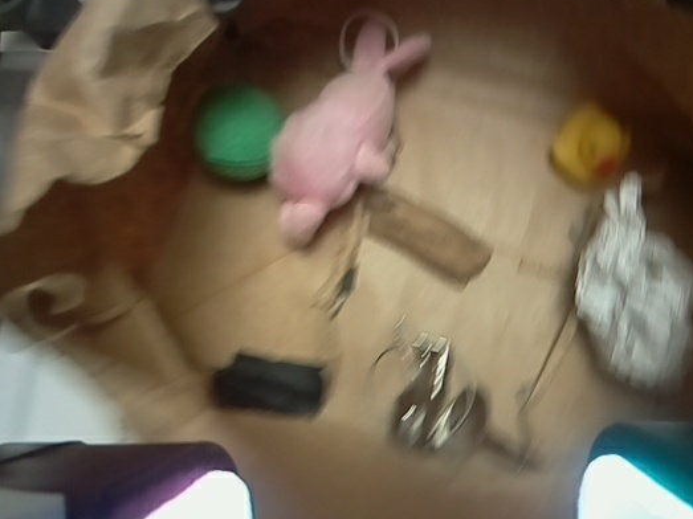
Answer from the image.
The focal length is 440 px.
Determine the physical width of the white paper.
4.8 cm
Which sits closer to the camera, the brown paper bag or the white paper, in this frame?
The brown paper bag
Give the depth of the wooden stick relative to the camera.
19.9 cm
